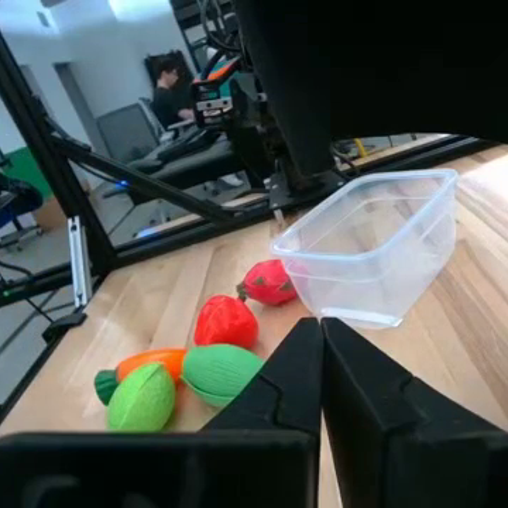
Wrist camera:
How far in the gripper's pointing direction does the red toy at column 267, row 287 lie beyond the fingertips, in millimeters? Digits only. 333
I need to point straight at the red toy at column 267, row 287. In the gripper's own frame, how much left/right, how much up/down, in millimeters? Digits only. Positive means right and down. [-26, 138]
